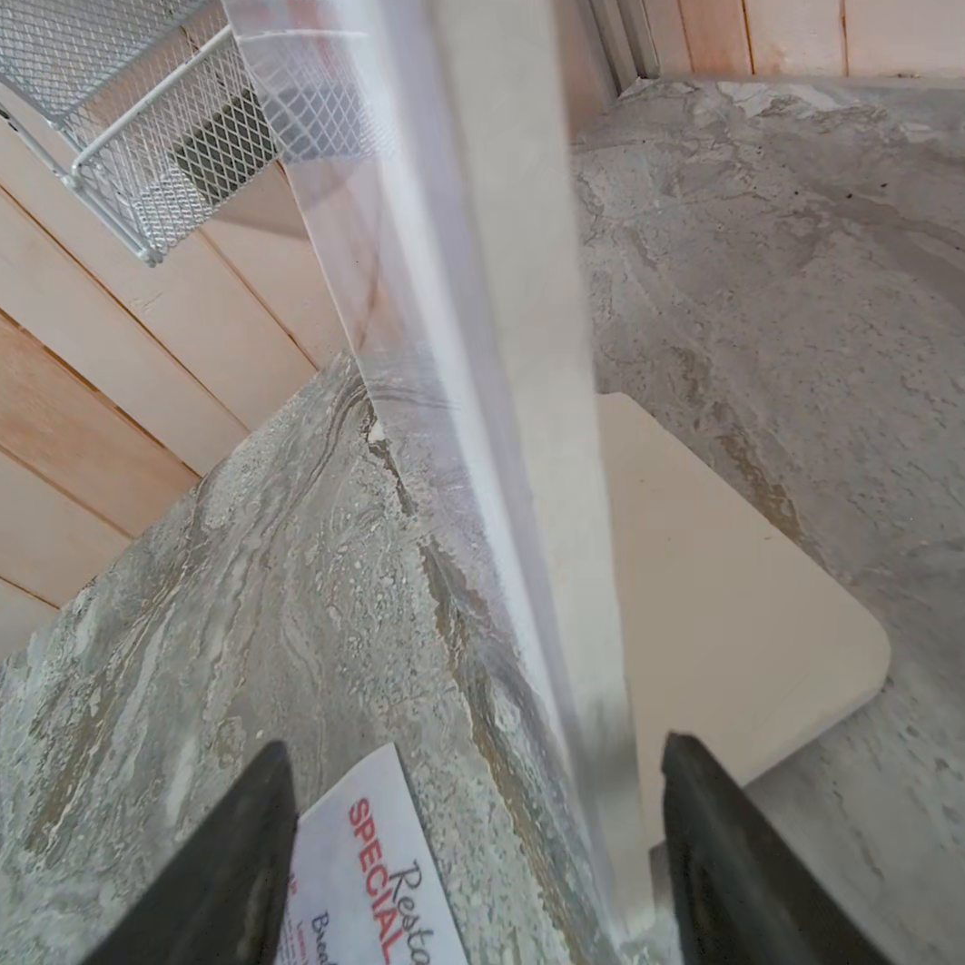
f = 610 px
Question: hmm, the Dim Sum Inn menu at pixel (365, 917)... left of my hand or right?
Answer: Left for the Dim Sum Inn menu at pixel (365, 917).

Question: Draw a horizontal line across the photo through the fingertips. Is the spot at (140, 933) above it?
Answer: No.

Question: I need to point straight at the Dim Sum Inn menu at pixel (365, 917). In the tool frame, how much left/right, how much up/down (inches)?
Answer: The sideways and vertical offset from the gripper's axis to the Dim Sum Inn menu at pixel (365, 917) is 1.5 inches to the left and 5.0 inches down.

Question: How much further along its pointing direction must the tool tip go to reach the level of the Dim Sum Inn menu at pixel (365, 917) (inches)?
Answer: 1.8 inches more.

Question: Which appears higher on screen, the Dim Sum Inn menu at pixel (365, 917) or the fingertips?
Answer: The fingertips are higher in the photo.

